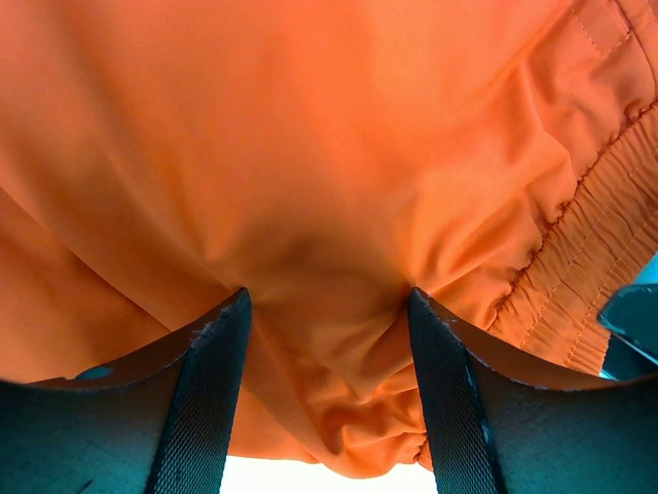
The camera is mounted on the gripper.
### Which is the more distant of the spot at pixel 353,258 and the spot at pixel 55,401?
spot at pixel 353,258

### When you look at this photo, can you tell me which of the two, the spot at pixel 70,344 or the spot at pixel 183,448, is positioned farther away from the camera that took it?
spot at pixel 70,344

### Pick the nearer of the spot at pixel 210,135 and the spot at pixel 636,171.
spot at pixel 210,135

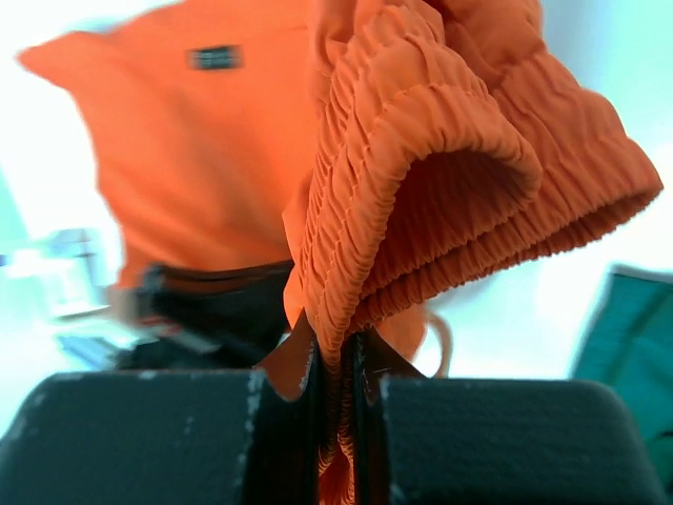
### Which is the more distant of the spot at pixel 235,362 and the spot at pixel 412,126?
spot at pixel 235,362

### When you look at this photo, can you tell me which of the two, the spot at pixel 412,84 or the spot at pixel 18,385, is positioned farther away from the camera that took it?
spot at pixel 18,385

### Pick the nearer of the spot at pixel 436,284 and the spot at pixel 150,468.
spot at pixel 150,468

